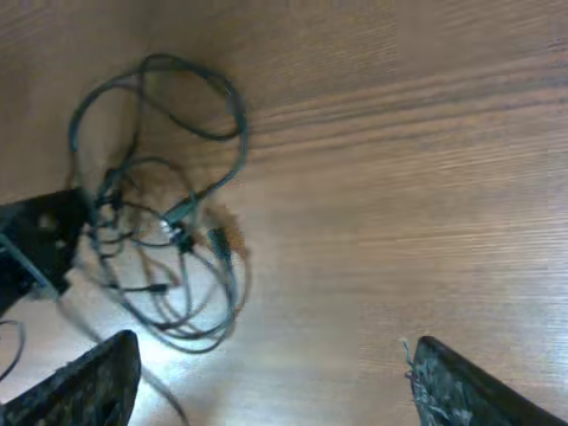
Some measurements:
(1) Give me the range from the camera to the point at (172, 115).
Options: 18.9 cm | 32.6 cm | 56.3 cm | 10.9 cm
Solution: 32.6 cm
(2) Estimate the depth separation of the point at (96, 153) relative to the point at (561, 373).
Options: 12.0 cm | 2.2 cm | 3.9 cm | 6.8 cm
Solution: 12.0 cm
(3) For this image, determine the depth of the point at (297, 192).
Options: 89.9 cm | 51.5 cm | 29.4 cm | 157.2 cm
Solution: 29.4 cm
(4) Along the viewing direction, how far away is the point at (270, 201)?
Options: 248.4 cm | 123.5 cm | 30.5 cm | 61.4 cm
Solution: 30.5 cm
